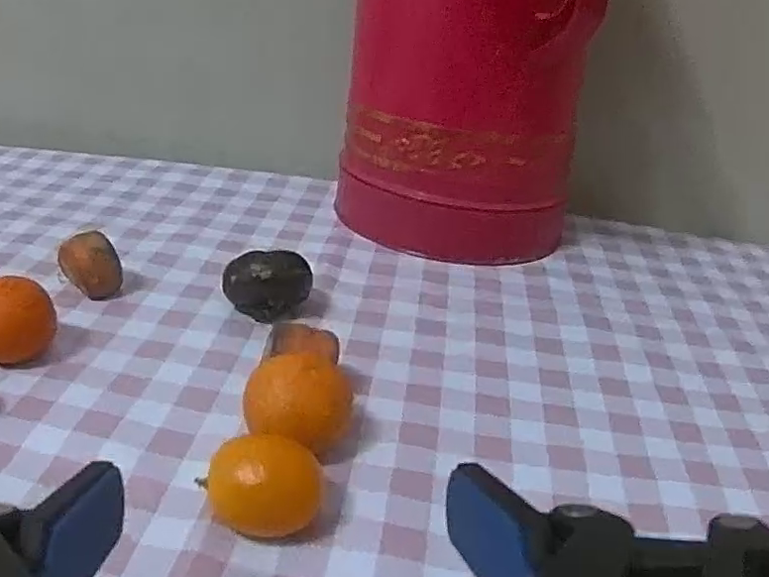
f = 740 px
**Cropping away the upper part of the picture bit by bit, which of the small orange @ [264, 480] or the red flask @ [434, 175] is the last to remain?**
The small orange.

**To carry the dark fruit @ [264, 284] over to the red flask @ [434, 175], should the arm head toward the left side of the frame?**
No.

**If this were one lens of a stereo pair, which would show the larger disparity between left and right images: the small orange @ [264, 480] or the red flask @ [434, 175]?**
The small orange.

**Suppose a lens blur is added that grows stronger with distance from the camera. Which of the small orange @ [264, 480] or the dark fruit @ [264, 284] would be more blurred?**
The dark fruit.

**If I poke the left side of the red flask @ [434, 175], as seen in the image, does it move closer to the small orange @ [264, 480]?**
No.

